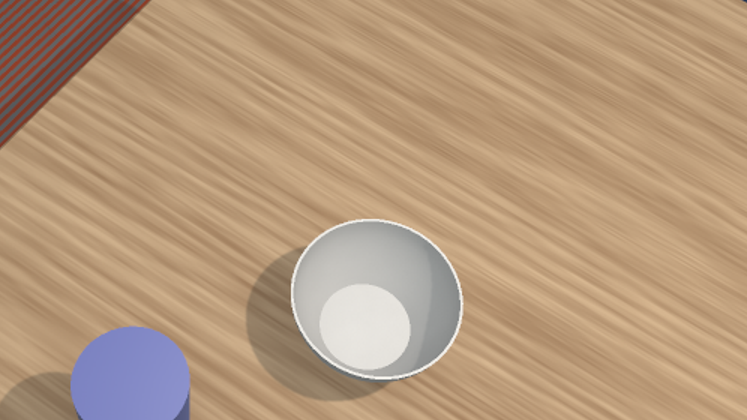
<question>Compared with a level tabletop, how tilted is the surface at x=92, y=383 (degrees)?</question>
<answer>0</answer>
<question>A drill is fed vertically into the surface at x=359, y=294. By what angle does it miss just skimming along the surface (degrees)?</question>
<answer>90</answer>
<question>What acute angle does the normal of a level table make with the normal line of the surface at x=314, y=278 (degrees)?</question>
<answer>63</answer>
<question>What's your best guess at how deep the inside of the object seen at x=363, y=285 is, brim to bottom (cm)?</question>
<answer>4.1</answer>
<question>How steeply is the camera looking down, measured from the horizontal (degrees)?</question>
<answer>60</answer>
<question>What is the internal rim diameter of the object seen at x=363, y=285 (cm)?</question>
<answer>8.6</answer>
